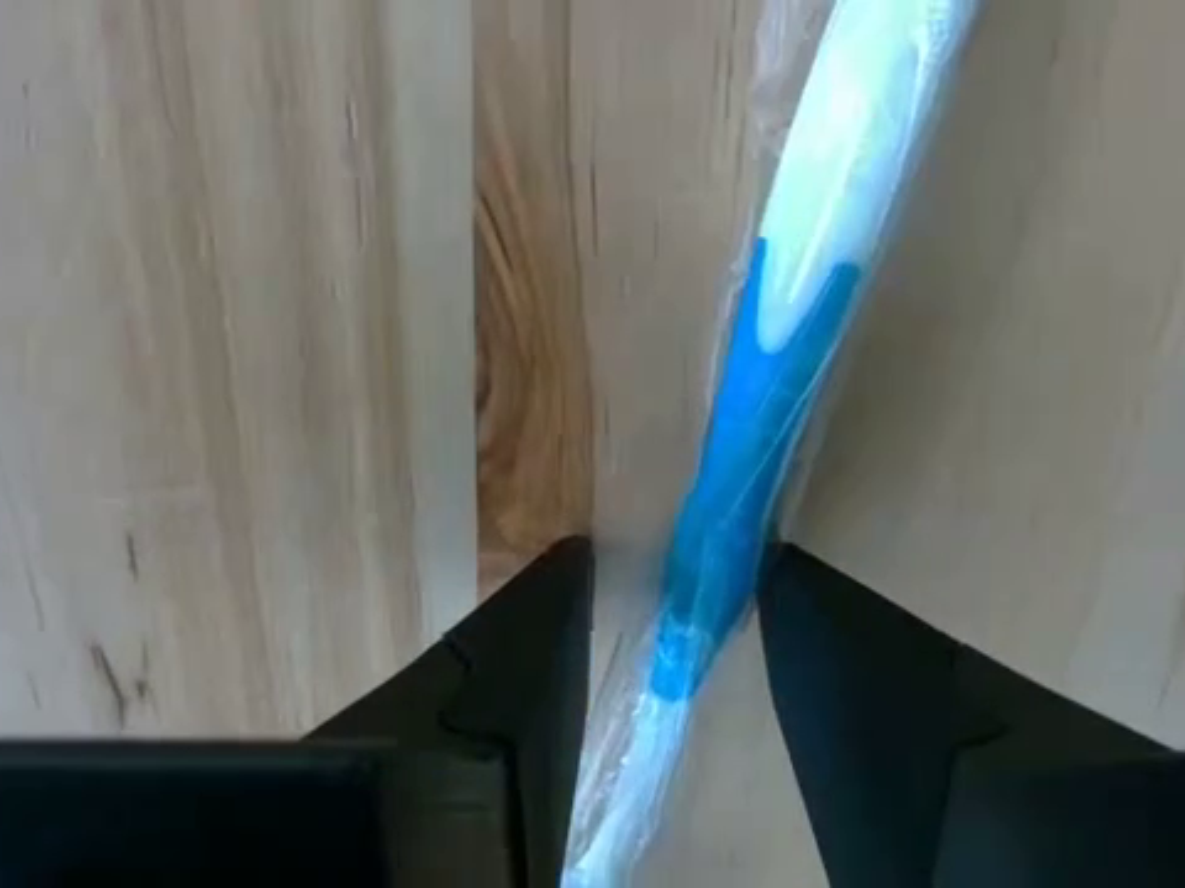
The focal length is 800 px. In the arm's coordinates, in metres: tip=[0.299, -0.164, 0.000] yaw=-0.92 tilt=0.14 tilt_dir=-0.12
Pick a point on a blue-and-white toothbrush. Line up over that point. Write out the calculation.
Blue-and-white toothbrush: at (887, 45)
Spot straight below the gripper: (673, 589)
Error right in the picture ≈ 0.019 m
Error up in the picture ≈ 0.066 m
Picture right, in the arm's axes = (cos(yaw), sin(yaw)) = (cos(-0.92), sin(-0.92)) = (0.606, -0.796)
Picture up, in the arm's axes = (-sin(yaw), cos(yaw)) = (0.796, 0.606)
Move = error right × picture right + error up × picture up = 0.019 × (0.606, -0.796) + 0.066 × (0.796, 0.606) = (0.064, 0.025) m
New position = tip + move = (0.299, -0.164) + (0.064, 0.025) = (0.363, -0.139) m
Distance to move = √(0.064² + 0.025²) = 0.069 m
Lined up before moving (within 0.02 m)? 0.069 ≥ 0.02, so no
